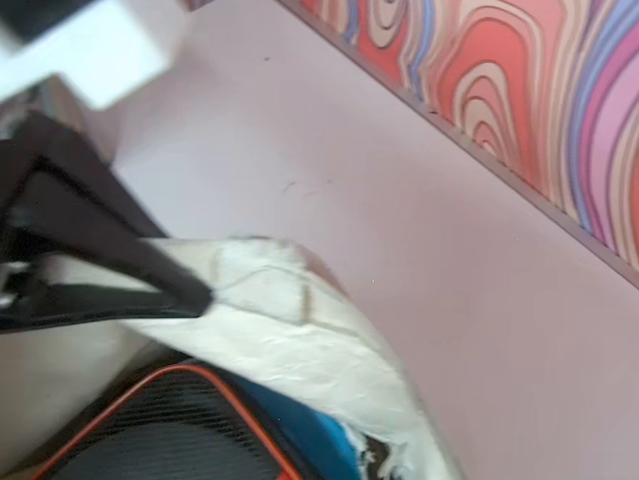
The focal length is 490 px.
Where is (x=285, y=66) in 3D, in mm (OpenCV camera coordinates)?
(-41, -225, 699)

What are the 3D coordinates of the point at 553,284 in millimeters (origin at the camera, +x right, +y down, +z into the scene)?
(276, 49, 534)

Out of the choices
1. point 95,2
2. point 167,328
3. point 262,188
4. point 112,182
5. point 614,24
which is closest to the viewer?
point 95,2

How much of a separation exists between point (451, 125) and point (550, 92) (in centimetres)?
16.7

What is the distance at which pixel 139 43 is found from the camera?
13.8 centimetres

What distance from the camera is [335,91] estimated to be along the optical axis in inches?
26.63

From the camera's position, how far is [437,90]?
26.24 inches

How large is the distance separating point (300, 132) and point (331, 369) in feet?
1.434

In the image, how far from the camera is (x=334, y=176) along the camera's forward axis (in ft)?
2.006

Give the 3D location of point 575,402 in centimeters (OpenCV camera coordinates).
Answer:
(26.9, 16.0, 47.0)

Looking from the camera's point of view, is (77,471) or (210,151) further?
(210,151)

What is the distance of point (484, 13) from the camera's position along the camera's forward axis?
0.540m

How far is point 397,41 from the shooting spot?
26.54 inches

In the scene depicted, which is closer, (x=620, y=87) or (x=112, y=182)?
(x=112, y=182)

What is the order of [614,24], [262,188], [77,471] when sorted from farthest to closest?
[262,188]
[614,24]
[77,471]

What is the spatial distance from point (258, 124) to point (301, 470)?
444 mm

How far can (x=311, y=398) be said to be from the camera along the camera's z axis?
0.875ft

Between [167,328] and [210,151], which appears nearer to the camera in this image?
[167,328]

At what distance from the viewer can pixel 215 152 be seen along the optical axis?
2.064 ft

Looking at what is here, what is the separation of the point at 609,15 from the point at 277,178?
0.399 metres

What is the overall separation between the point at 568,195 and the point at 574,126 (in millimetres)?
96

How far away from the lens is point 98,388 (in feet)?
1.058

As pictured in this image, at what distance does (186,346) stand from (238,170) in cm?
38.3
